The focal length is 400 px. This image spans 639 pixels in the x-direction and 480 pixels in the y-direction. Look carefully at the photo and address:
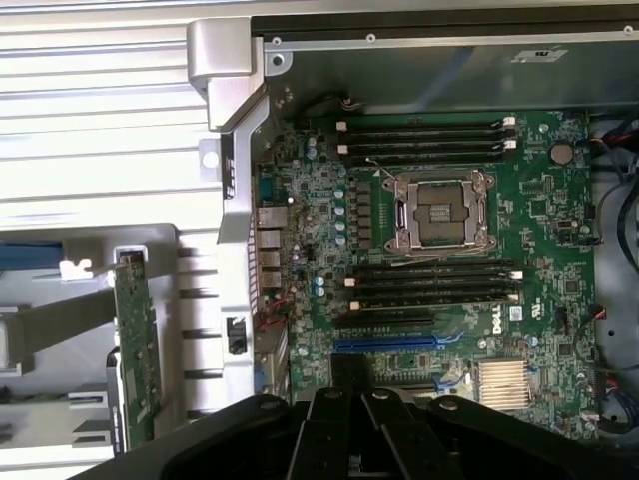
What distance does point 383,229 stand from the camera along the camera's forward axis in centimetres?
35.7

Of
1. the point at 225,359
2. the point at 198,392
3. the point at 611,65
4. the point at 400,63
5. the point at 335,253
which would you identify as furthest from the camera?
the point at 198,392

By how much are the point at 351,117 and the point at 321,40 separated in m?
0.147

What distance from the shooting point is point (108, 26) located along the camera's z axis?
373 mm

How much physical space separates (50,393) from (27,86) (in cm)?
29.5

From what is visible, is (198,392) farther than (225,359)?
Yes

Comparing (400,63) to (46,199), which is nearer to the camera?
(400,63)

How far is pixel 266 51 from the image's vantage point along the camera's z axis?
0.207 m

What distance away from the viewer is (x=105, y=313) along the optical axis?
0.362 meters

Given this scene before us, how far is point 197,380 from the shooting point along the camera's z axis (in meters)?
0.381

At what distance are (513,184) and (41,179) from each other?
1.464ft

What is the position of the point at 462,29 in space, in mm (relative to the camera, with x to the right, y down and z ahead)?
(76, -115, 209)

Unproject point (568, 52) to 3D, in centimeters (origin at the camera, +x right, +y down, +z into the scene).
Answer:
(15.6, -12.0, 24.5)

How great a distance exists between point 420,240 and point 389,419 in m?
0.270

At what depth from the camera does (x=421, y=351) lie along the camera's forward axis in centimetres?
36.1

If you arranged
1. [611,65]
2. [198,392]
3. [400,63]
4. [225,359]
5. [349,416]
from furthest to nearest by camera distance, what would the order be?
1. [198,392]
2. [611,65]
3. [400,63]
4. [225,359]
5. [349,416]

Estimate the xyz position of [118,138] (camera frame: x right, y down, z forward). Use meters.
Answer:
(-0.194, -0.102, 0.377)

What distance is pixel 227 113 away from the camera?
210 millimetres

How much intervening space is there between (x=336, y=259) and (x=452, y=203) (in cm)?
11.6

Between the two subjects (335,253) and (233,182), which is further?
(335,253)

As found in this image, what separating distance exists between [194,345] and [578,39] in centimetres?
37.8

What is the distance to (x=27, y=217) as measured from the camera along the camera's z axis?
1.239 feet

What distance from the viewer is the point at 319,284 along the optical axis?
0.349 m
